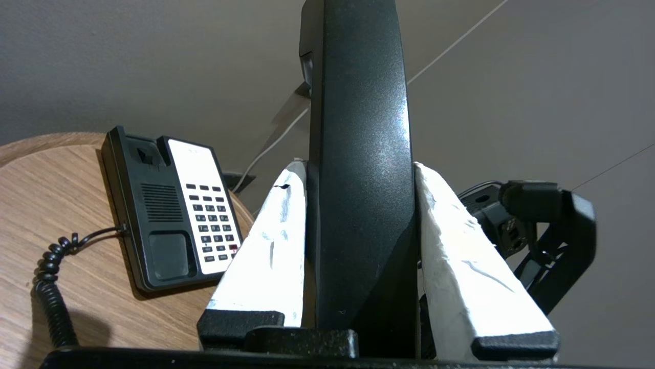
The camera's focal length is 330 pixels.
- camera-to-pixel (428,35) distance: 82 cm.
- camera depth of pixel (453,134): 89 cm.
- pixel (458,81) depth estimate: 88 cm.
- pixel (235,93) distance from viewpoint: 63 cm.
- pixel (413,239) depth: 10 cm.
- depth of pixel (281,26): 55 cm.
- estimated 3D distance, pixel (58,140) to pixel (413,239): 47 cm.
